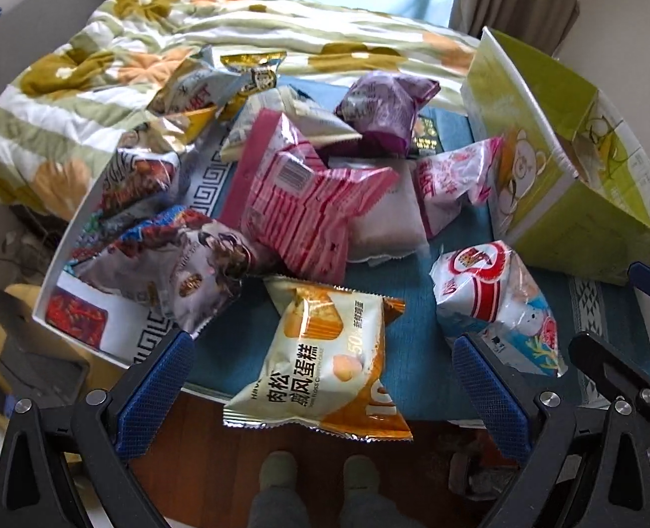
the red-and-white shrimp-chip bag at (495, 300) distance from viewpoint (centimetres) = 17.8
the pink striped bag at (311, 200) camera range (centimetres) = 21.3
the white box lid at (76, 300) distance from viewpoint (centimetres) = 21.3
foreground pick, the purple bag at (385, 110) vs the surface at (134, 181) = surface at (134, 181)
